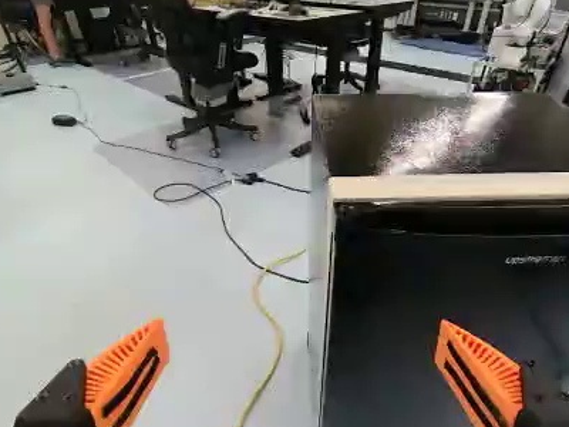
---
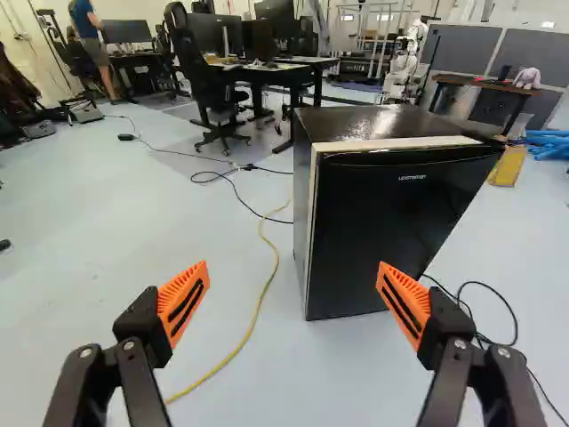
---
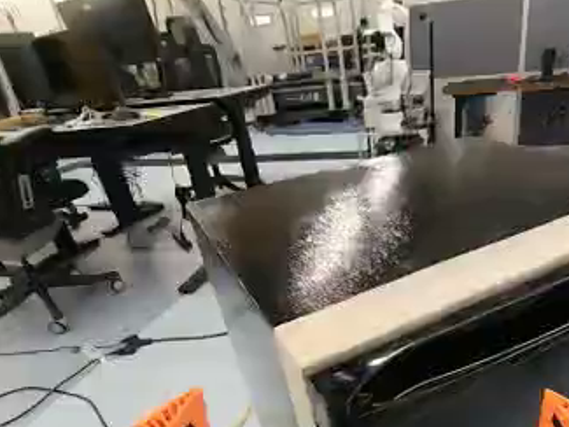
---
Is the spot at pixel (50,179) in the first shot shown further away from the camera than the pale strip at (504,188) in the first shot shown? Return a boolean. true
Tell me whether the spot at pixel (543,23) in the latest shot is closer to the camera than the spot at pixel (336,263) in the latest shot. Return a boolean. false
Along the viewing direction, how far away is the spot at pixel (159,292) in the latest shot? 2.22 m
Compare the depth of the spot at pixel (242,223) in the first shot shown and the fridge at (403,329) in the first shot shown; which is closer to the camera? the fridge at (403,329) in the first shot shown
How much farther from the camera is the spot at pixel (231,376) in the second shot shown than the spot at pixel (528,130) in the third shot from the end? 0.30 m
